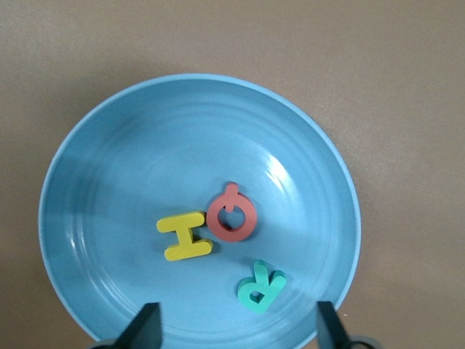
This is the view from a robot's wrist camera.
1. quick check: the blue plate at column 157, row 150 left or right of the tool tip
Should be left.
2. Gripper-frame vertical error to the blue plate at column 157, row 150?
8.4 cm up in the wrist view.
